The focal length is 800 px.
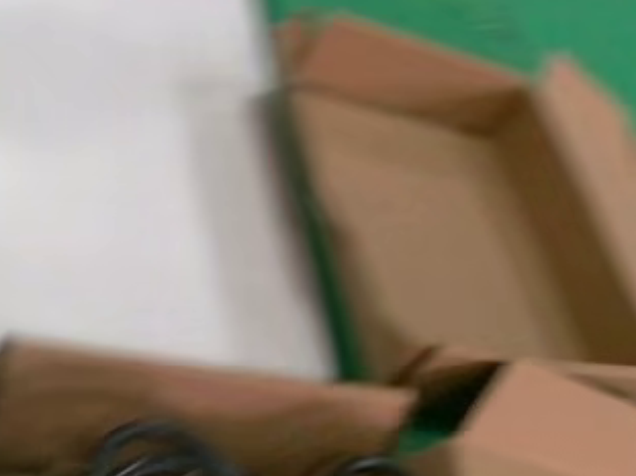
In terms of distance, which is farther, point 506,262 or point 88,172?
point 506,262

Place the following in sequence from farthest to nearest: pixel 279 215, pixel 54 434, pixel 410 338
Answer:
pixel 279 215 → pixel 410 338 → pixel 54 434

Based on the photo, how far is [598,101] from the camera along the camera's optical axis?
665 millimetres

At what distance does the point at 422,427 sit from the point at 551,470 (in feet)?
0.220

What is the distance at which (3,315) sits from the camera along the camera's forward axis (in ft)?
1.116

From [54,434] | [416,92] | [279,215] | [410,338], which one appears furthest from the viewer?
[416,92]

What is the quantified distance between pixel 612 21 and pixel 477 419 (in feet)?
2.173

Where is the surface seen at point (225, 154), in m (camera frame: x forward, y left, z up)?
(0.476, 0.054, 0.048)

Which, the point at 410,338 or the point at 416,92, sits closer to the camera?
the point at 410,338

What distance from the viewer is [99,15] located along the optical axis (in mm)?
503

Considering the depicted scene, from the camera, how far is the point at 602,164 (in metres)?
0.607

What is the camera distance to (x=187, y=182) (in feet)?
1.463

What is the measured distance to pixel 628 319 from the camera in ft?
1.614

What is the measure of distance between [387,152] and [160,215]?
18.1cm

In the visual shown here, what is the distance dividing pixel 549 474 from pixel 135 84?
315 mm

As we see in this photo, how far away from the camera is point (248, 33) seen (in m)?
0.566

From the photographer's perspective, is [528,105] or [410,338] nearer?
[410,338]

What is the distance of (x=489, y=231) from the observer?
1.789ft

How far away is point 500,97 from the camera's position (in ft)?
1.939

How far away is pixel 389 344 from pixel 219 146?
0.172 meters

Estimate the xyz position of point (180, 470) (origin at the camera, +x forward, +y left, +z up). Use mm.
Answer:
(277, 49, -83)

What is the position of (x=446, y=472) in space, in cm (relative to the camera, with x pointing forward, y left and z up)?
(35.3, -5.8, -10.6)

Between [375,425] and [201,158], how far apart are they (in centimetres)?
19.6
